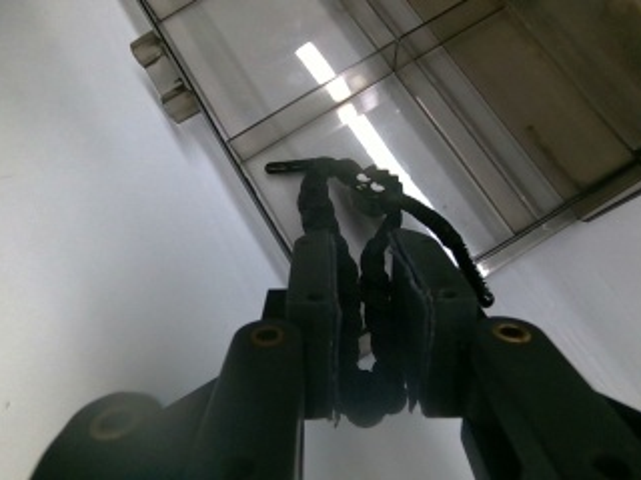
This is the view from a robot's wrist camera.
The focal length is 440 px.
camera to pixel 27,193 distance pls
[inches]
Roughly 6.3 inches.
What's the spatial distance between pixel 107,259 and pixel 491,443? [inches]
Approximately 5.4 inches.
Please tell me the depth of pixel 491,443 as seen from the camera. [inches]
Approximately 2.4 inches.
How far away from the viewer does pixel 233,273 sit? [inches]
Somewhere near 5.8 inches.
